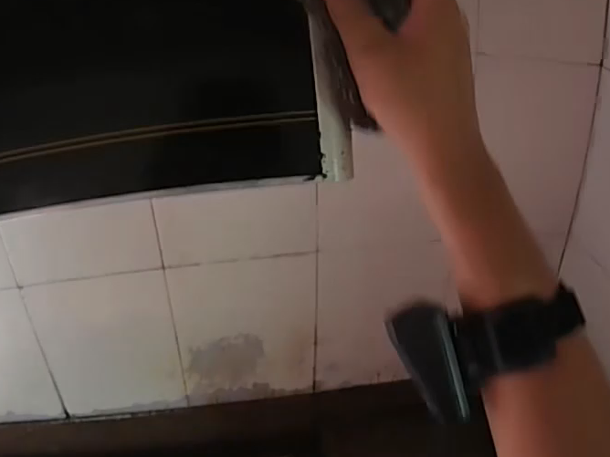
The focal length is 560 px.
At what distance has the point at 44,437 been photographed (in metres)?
1.041

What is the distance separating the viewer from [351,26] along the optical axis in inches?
11.48

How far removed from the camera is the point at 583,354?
27.1cm

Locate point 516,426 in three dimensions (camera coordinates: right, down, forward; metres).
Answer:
(0.120, 0.103, 0.282)

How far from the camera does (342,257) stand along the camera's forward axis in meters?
0.934

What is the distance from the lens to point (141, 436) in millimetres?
1078

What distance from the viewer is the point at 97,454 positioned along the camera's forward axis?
1101 millimetres

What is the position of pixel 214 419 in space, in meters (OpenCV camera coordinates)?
(-0.183, 0.392, 1.096)

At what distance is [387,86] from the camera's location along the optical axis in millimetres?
291

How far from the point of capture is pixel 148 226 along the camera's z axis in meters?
0.857

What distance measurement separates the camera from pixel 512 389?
284mm
